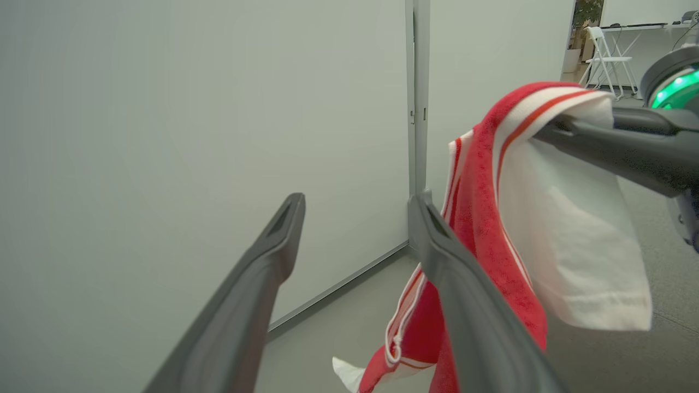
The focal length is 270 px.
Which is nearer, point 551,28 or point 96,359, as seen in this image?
point 96,359

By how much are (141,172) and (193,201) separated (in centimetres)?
9.5

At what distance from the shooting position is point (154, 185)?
43.9 centimetres

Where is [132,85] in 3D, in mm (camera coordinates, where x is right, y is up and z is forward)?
(-325, 151, 380)

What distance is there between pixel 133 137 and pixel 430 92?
70.9 cm

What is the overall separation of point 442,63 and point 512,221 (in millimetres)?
738

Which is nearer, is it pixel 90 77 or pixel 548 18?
pixel 90 77

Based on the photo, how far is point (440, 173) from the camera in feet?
3.002

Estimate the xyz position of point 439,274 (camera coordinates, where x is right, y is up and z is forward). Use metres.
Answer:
(0.027, -0.027, 0.080)

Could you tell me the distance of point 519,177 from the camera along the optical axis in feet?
0.459

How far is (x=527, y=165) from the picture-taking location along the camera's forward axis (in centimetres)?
13.5

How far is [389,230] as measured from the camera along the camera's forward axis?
2.788 feet

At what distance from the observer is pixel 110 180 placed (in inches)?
15.72

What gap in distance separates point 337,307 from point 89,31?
0.791 m

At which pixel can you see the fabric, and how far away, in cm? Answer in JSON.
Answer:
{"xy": [480, 218], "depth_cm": 13.8}

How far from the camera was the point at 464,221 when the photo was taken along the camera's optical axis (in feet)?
0.484

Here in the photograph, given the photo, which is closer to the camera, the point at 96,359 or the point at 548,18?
the point at 96,359

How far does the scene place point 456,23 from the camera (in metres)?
0.740
